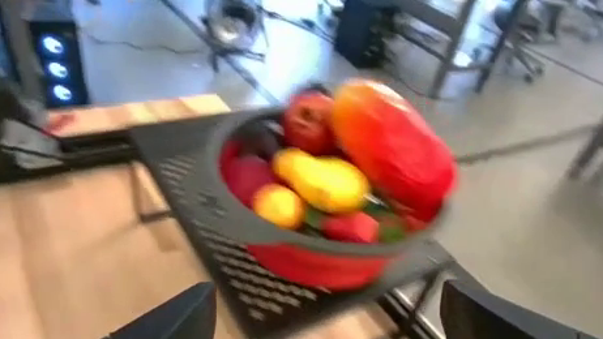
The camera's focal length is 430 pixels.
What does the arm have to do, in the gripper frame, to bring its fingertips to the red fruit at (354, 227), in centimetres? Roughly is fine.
3 right, 4 down and 17 forward
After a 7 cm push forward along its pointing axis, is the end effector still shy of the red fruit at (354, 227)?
yes
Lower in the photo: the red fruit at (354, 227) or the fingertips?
the fingertips
